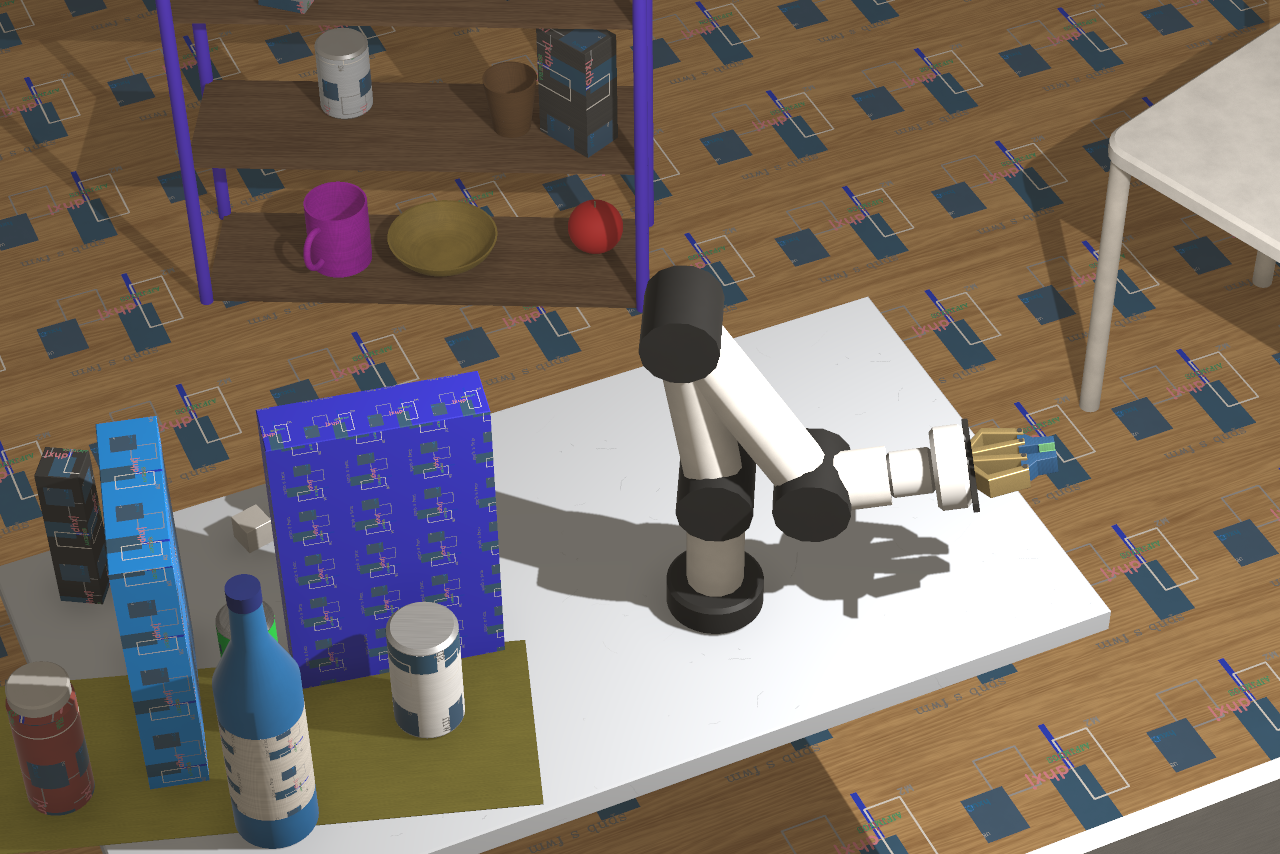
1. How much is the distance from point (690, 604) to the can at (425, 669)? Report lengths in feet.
1 ft
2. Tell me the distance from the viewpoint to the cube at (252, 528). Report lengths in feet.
9 ft
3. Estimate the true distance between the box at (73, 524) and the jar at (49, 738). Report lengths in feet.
1 ft
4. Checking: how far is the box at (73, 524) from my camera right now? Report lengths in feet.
9 ft
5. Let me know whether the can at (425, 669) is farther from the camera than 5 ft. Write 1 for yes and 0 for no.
1
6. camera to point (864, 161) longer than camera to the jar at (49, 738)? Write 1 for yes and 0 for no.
1
